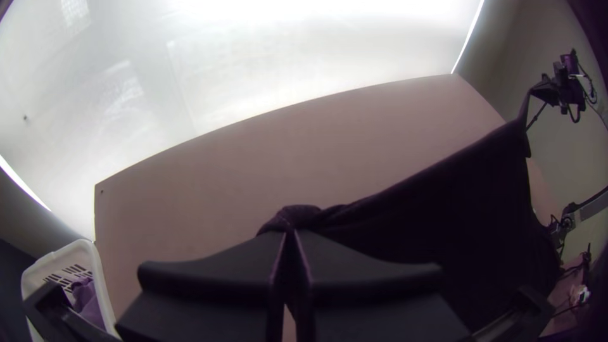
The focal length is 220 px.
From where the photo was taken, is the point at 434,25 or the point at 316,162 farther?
the point at 434,25

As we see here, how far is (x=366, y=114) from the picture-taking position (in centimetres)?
42.2

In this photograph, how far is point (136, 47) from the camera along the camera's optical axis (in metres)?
0.270

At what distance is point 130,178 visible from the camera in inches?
12.71

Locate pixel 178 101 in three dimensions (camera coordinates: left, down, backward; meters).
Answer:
(0.238, -0.159, -0.410)

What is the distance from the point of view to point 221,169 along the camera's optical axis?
1.111 ft

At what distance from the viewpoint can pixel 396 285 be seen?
37 mm

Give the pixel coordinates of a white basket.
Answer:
(95, 265)

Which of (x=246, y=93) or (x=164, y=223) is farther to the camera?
(x=246, y=93)

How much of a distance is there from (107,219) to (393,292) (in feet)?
1.371

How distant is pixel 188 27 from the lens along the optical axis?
0.296m

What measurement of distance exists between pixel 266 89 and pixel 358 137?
0.253 m

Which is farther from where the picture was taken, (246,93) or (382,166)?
(246,93)

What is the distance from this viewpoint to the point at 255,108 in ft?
1.730

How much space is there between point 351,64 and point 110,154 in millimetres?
680

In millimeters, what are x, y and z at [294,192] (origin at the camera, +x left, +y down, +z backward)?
(-9, 25, -322)

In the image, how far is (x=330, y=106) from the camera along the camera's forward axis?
428 mm

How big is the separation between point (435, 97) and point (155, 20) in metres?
0.691
